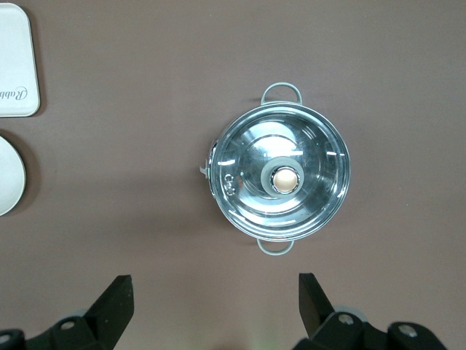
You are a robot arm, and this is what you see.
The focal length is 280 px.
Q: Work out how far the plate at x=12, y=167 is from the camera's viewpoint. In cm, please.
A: Depth: 62 centimetres.
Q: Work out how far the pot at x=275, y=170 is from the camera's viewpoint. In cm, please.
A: Depth: 45 centimetres.
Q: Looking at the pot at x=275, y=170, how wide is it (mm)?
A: 243 millimetres wide.
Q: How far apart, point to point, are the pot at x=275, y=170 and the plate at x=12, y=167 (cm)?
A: approx 58 centimetres
